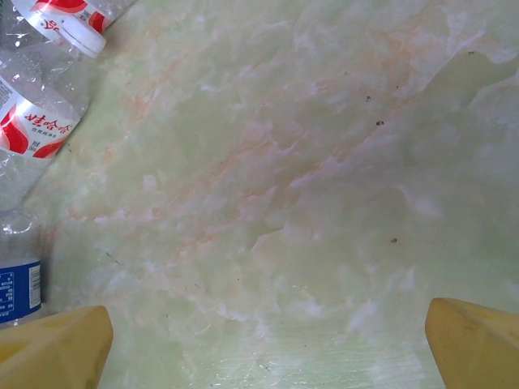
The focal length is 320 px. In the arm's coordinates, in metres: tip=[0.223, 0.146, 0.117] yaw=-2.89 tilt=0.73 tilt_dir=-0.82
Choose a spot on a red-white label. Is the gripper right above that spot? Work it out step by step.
Red-white label: at (33, 133)
Spot straight below the gripper: (337, 285)
Gap right in the image ≈ -0.233 m
Gap up in the image ≈ 0.124 m
Image right, in the arm's axes = (cos(yaw), sin(yaw)) = (cos(-2.89), sin(-2.89)) = (-0.969, -0.249)
Image up, in the arm's axes = (-sin(yaw), cos(yaw)) = (0.249, -0.969)
Move = gap right * image right + gap up * image up = -0.233 * (-0.969, -0.249) + 0.124 * (0.249, -0.969) = (0.257, -0.062) m
New position = tip + move = (0.223, 0.146) + (0.257, -0.062) = (0.480, 0.084) m
Length of the move = sqrt(0.257^2 + (-0.062)^2) = 0.264 m
Lined up (within 0.02 m)? 0.264 >= 0.02, so no
